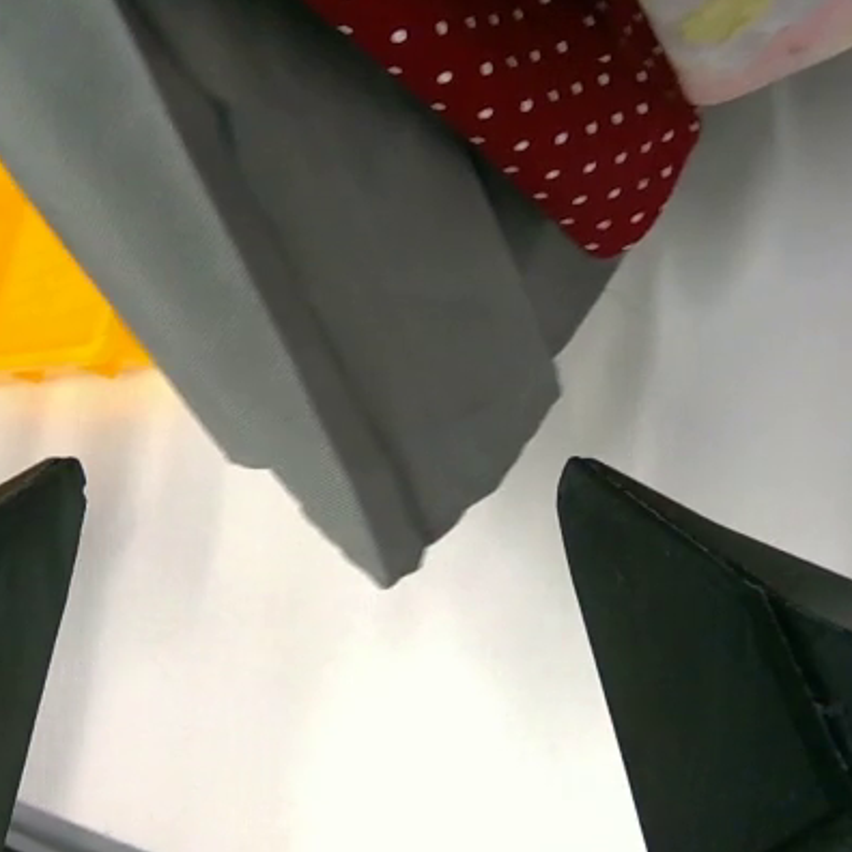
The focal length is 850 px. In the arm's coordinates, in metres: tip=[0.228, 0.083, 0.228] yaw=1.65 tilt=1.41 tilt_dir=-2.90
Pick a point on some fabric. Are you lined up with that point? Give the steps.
Fabric: pixel (360, 319)
Where the gripper would land, going straight down: (766, 620)
Error right in the image ≈ -0.022 m
Error up in the image ≈ 0.055 m
Image right, in the arm's axes = (cos(yaw), sin(yaw)) = (cos(1.65), sin(1.65)) = (-0.079, 0.997)
Image up, in the arm's axes = (-sin(yaw), cos(yaw)) = (-0.997, -0.079)
Move = error right × image right + error up × image up = -0.022 × (-0.079, 0.997) + 0.055 × (-0.997, -0.079) = (-0.053, -0.026) m
Target = tip + move = (0.228, 0.083) + (-0.053, -0.026) = (0.175, 0.057) m
Distance to move = √((-0.053)² + (-0.026)²) = 0.059 m
Lined up (within 0.02 m)? 0.059 ≥ 0.02, so no
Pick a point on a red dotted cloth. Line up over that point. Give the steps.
Red dotted cloth: pixel (543, 63)
Where the gripper would land, going straight down: (766, 620)
Error right in the image ≈ 0.032 m, after correcting for the viewing angle (in raw pixels, the point is left of the landing spot)
Error up in the image ≈ 0.113 m
Image right, in the arm's axes = (cos(yaw), sin(yaw)) = (cos(1.65), sin(1.65)) = (-0.079, 0.997)
Image up, in the arm's axes = (-sin(yaw), cos(yaw)) = (-0.997, -0.079)
Move = error right × image right + error up × image up = 0.032 × (-0.079, 0.997) + 0.113 × (-0.997, -0.079) = (-0.115, 0.023) m
Target = tip + move = (0.228, 0.083) + (-0.115, 0.023) = (0.113, 0.106) m
Distance to move = √((-0.115)² + 0.023²) = 0.117 m
Lined up before the move (within 0.02 m)? 0.117 ≥ 0.02, so no
